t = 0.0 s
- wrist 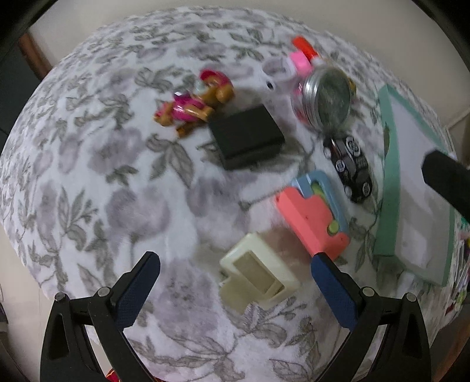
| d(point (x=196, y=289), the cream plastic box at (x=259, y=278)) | 52 millimeters |
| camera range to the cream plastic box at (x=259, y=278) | 108 millimeters |
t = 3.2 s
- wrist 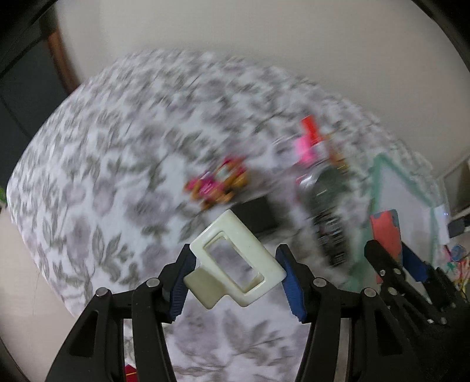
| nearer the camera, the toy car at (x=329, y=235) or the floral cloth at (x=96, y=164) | the toy car |
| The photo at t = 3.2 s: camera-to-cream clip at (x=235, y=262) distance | 204 millimeters |
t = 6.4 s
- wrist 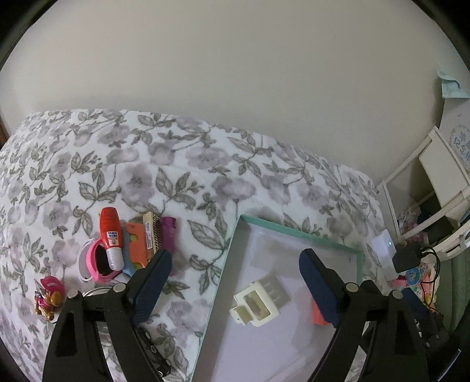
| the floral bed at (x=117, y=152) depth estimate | 268 millimeters |
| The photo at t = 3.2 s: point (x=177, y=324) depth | 168 millimeters |
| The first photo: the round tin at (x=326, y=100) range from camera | 126 millimeters |
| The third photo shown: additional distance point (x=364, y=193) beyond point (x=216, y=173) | 79 millimeters |
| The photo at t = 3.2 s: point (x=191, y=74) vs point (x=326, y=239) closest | point (x=326, y=239) |
